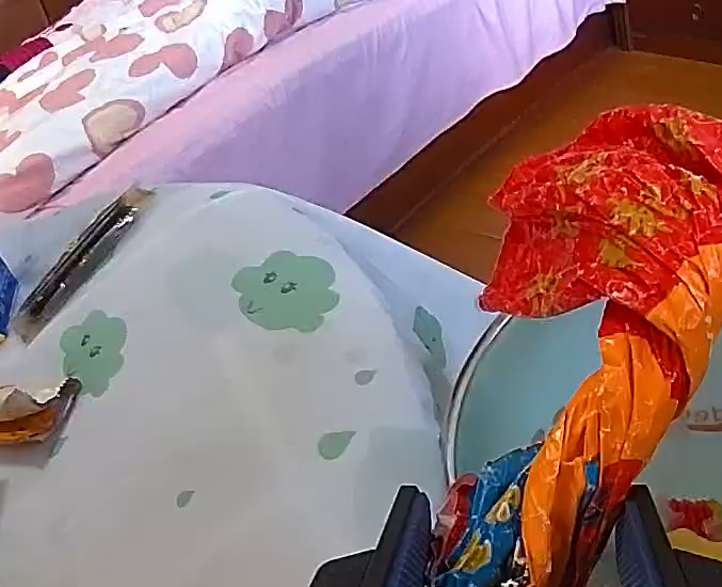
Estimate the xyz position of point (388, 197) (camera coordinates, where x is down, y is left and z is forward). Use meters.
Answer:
(-0.194, -0.053, 1.338)

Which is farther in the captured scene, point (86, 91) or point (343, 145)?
point (343, 145)

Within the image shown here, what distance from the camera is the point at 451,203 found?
4.596ft

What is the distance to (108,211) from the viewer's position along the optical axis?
1.290 ft

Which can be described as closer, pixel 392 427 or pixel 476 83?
pixel 392 427

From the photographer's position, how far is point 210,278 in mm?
327

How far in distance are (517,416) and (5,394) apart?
26.5 cm

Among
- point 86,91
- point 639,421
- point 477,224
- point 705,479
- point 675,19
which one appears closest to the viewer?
point 639,421

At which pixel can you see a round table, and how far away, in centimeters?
[223, 454], 23.8 centimeters

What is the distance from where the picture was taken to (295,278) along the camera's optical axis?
11.87 inches

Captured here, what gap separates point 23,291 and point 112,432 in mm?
199

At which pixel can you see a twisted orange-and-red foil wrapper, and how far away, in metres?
(618, 294), 0.106 metres

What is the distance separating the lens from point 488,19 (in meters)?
1.37

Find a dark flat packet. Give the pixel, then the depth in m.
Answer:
[79,262], 0.385 m

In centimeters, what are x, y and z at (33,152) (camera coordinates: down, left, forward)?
(-22.3, 52.6, 93.2)

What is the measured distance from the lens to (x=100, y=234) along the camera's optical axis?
38.9cm

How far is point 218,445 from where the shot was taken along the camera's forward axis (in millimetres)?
242

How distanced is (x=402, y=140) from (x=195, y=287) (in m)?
1.04

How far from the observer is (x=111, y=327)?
0.34 meters

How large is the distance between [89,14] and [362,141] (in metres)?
1.08
